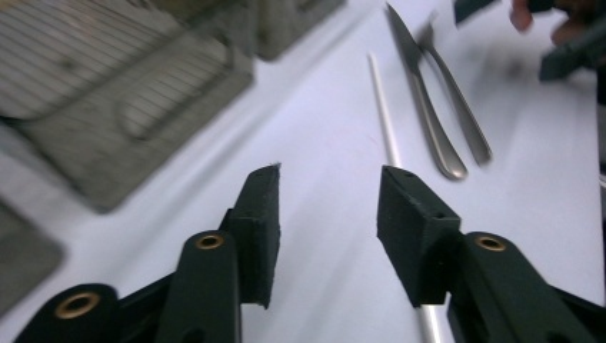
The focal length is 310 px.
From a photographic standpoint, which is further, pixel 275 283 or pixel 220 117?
pixel 220 117

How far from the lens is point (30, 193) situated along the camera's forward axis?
0.180 m

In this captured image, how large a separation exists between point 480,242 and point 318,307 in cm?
10.9

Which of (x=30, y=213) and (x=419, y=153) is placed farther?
(x=419, y=153)

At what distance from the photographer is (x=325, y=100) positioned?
24.7 cm

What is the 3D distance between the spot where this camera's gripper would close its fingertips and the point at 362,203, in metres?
0.089

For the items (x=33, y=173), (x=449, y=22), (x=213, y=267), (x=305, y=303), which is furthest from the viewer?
(x=449, y=22)

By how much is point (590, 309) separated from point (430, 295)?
3.0 centimetres

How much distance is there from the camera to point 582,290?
0.575ft

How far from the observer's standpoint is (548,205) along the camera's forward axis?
8.18 inches

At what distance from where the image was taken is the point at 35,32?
26.3cm

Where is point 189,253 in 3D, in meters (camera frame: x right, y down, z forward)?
(-0.024, 0.018, 0.066)

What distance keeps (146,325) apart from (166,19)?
0.992ft

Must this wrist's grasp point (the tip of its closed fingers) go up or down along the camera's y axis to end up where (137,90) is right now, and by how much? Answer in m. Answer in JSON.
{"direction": "up", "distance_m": 0.046}

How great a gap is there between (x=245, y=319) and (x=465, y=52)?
1.014 ft

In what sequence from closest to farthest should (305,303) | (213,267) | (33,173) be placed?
(213,267)
(305,303)
(33,173)

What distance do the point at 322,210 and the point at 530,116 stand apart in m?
0.205

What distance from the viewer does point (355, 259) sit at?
0.174 metres

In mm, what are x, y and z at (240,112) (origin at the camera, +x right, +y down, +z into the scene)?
(-46, -44, 232)

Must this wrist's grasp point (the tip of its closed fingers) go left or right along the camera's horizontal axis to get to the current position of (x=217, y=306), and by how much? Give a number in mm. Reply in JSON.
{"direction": "left", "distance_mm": 25}

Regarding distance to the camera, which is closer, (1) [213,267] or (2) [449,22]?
(1) [213,267]

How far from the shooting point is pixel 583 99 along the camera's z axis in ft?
0.916

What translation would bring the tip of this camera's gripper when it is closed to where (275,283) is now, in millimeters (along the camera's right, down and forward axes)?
(-25, 53, 50)

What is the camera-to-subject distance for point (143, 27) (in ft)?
0.923

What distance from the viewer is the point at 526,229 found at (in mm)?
195

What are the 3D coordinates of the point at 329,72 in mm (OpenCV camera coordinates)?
(24, -86, 268)

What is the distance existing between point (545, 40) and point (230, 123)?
0.349m
